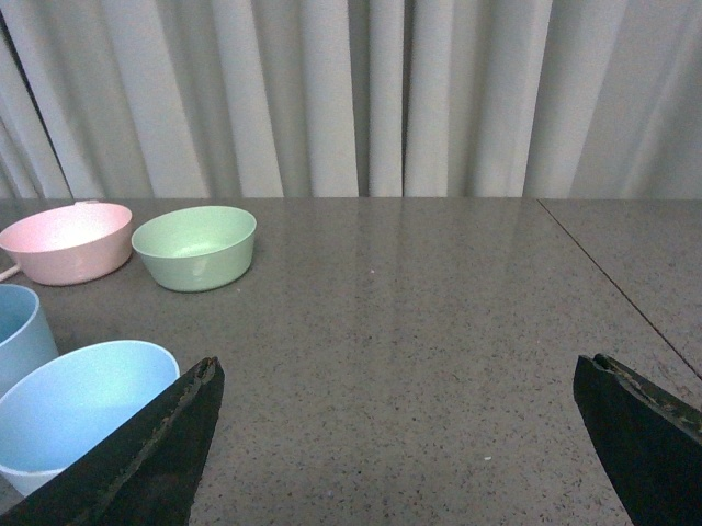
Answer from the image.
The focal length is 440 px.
Q: Give me the range from the camera to pixel (318, 61). Reply in plain English.
A: Around 536mm.
Q: Work out how far pixel (541, 304) is from the camera's viewpoint. Reply in plain English.
A: Estimated at 391mm.
Q: Can you tell if pixel (271, 46) is closer to the camera than pixel (460, 258)? (Y/N)
A: N
